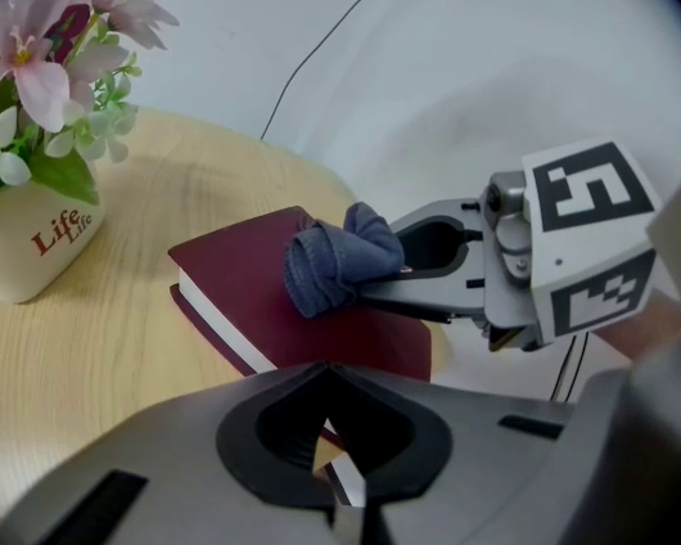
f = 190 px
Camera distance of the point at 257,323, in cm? approx. 10.5 cm
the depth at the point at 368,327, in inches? approx. 6.4 in
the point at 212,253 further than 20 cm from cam no
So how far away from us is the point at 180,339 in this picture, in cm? approx. 10.5 cm
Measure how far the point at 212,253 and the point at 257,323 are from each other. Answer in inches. approx. 2.2 in
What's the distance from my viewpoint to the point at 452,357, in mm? approx. 352 mm
